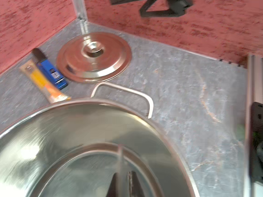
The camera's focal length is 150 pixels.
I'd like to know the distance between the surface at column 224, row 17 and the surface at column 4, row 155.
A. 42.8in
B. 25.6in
B.
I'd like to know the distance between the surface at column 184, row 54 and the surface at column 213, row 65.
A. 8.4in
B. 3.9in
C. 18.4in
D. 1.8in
B.
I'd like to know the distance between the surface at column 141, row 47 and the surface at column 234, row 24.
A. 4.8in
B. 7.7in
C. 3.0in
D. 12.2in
D.
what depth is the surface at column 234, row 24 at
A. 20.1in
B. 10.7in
A.
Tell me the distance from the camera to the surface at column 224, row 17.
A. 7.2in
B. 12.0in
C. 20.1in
C.
